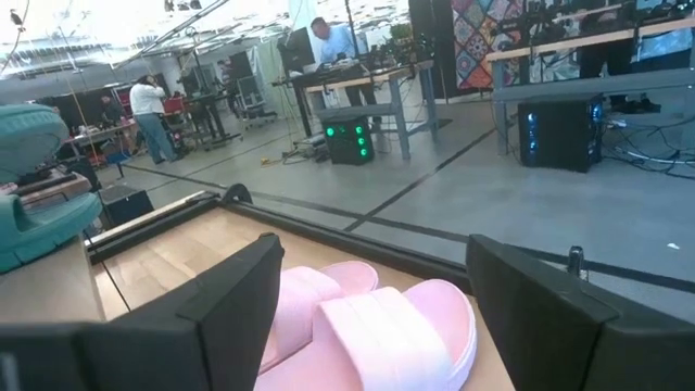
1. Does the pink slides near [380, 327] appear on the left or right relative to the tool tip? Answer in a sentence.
To center on the pink slides near [380, 327], the arm must translate right.
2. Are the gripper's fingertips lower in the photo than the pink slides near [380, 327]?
No.
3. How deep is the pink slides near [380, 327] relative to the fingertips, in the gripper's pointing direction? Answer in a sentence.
Along the tool axis, the pink slides near [380, 327] sits beyond the tool tip by 4.3 inches.
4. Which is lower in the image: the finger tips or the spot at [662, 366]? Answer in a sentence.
The spot at [662, 366] is lower in the image.
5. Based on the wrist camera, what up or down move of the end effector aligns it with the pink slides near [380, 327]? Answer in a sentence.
Relative to where the jaws point in the wrist view, the pink slides near [380, 327] is 4.9 inches down.
